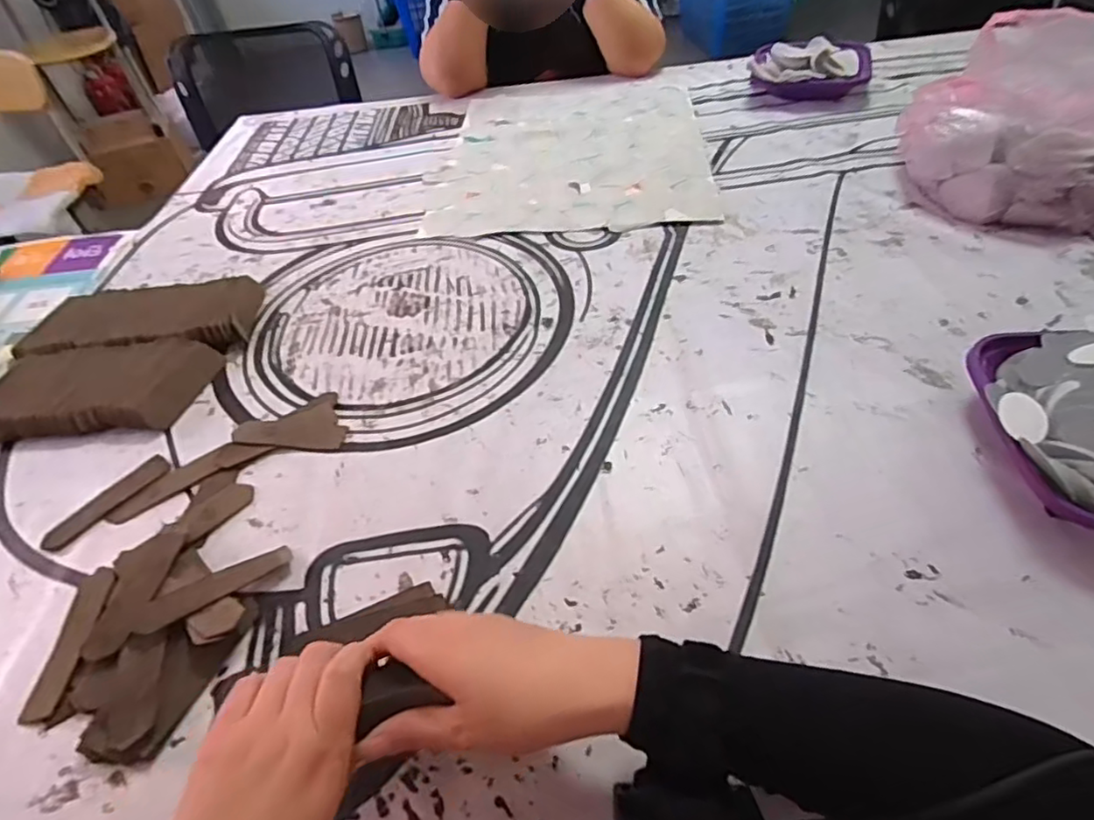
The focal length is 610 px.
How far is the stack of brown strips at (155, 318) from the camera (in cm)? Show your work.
Edges: (42, 320), (259, 317)
True span ≈ 23.6 cm
Span in the image = √((259 − 42)² + (320 − 317)²) = 217 px
Distance = focal length × true span ÷ span in the image = 610 × 23.6 ÷ 217 = 66.3 cm
